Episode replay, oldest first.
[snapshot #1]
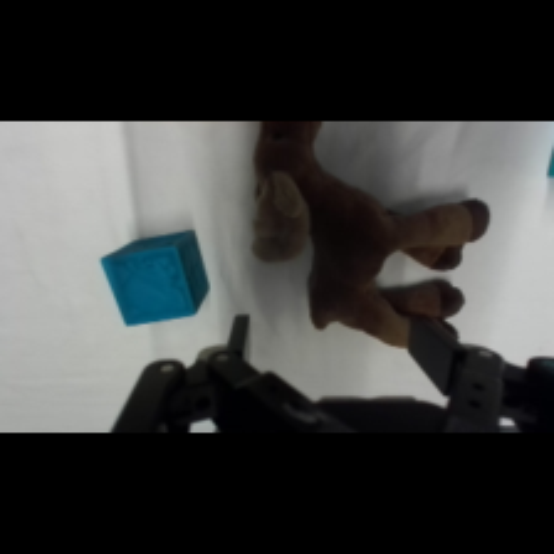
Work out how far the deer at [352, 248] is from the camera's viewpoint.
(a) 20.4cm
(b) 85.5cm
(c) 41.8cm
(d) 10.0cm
a
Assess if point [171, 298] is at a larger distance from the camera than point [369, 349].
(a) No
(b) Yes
a
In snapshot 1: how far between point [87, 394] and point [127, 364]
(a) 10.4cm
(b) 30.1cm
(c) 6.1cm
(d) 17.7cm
c
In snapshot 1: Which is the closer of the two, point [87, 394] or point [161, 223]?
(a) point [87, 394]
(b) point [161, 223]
b
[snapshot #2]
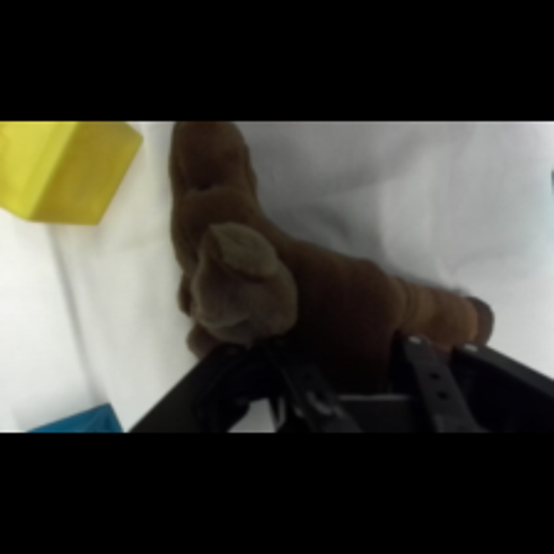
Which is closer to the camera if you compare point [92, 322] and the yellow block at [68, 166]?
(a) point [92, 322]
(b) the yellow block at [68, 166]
b
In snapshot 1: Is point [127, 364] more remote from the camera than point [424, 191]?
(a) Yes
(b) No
a
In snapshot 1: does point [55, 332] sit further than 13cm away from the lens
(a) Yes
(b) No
a
